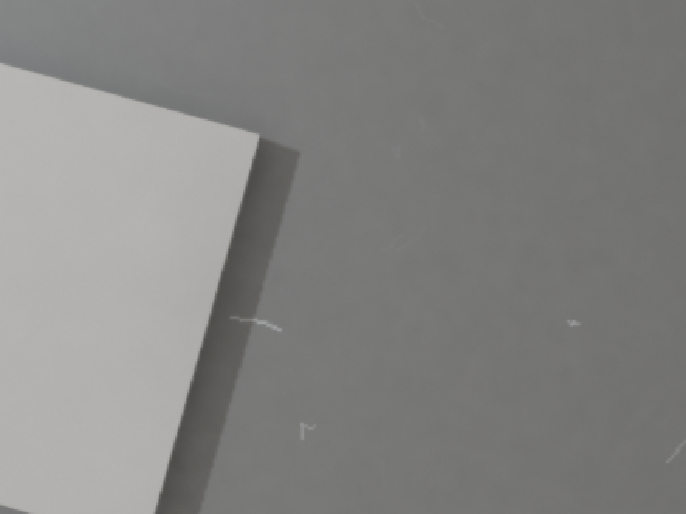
Find the distance between pixel (567, 209) and the camera.
0.235 m.

What's the spatial distance between pixel (418, 333) and the tile at (0, 282)?
0.101 m.

How far does the tile at (0, 282) lie from the point of view of this shot?
0.220 m.

